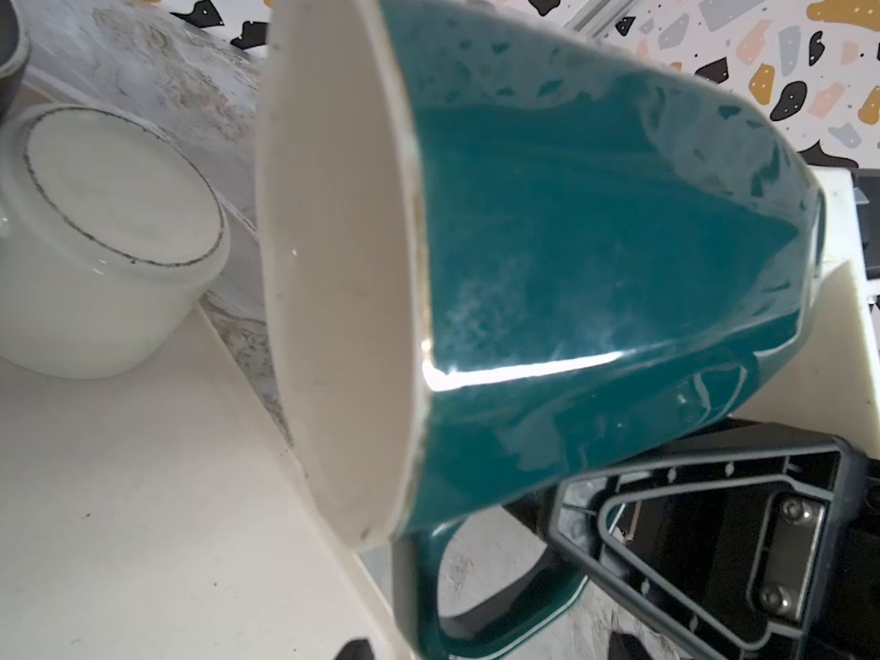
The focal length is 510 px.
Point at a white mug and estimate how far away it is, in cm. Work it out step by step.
Position in the image: (89, 228)
Edges: (7, 359), (115, 113)
Size in pixels = √((115 - 7)² + (359 - 113)²) = 269 px
Real size ≈ 10.4 cm
Distance = focal length × real size / size in pixels = 510 × 10.4 / 269 = 19.7 cm
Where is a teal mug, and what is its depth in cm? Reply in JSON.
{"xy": [542, 221], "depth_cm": 5.7}
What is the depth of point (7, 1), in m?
0.178
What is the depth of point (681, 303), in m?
0.072
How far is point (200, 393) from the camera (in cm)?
27.3
